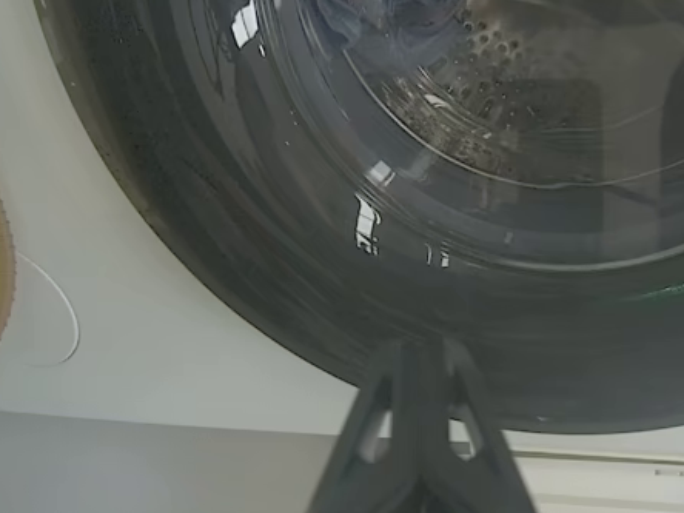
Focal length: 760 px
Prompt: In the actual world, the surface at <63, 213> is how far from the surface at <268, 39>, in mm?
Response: Around 184 millimetres.

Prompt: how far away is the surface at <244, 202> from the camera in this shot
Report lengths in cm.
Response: 38.7 centimetres or so.

